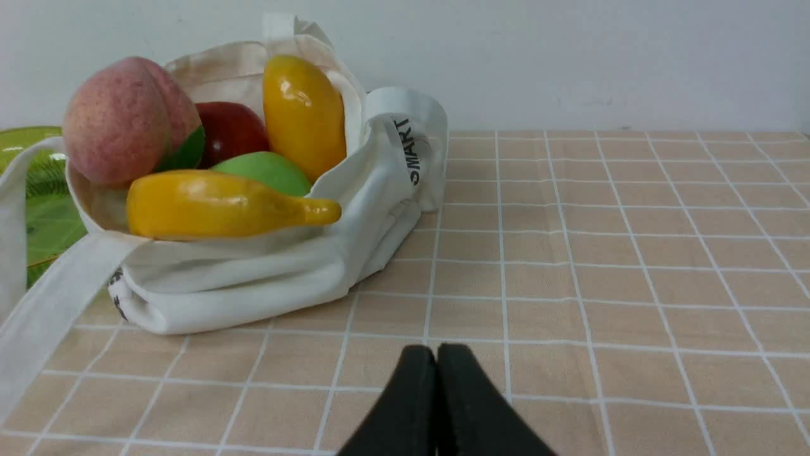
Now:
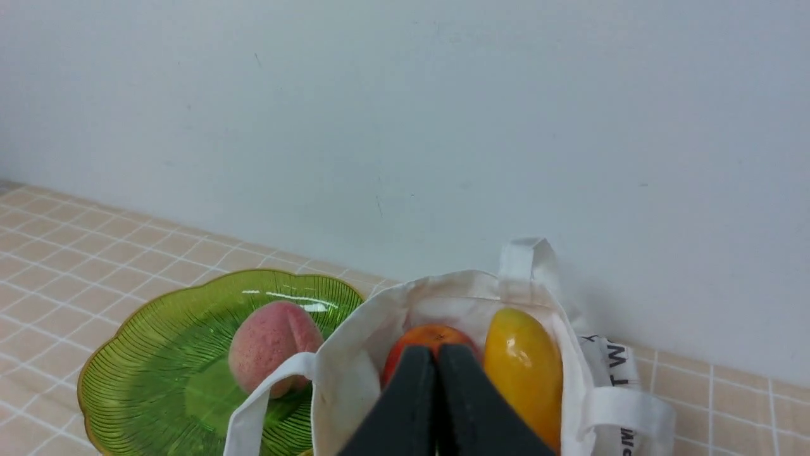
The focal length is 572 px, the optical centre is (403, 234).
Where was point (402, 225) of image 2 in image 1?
[170, 53]
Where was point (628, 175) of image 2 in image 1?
out of view
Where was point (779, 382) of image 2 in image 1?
[553, 131]
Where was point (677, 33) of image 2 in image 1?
out of view
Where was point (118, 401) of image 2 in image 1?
out of view
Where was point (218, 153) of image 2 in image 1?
out of view
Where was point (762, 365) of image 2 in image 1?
[535, 118]
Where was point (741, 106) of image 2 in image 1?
out of view
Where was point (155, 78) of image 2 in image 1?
out of view
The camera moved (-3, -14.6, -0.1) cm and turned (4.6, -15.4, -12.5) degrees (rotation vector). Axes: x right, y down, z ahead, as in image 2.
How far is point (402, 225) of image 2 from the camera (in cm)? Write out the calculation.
In image 1: (170, 53)
Lens distortion: small
Without the rotation = (170, 53) rotated by (-4.6, 15.4, 12.5) degrees = (373, 85)
Shift in y = 85 - 225 = -140 px
Pixels from centre = 85 - 234 = -149 px
Depth = (focal length * move down - pixels from centre * move ahead) / shift = (572 * (-14.6) - (-149) * (-0.1)) / (-140) = (-8351.2 - 14.9) / (-140) = -8366.1 / (-140) = 59.8 cm
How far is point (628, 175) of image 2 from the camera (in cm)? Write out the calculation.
In image 1: out of view, so can't triangulate
Depth by eye ~ 48.0 cm
